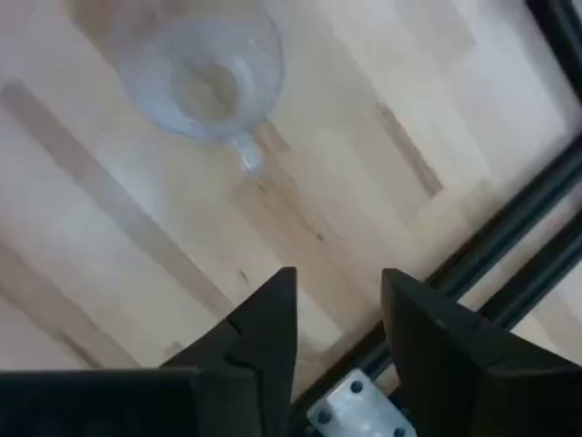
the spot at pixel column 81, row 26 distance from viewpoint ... 24.0 cm
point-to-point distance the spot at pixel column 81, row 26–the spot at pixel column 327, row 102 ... 15.7 cm
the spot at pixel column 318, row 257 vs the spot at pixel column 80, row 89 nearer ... the spot at pixel column 80, row 89
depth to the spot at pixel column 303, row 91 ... 27.0 cm
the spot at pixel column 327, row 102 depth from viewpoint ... 27.3 cm
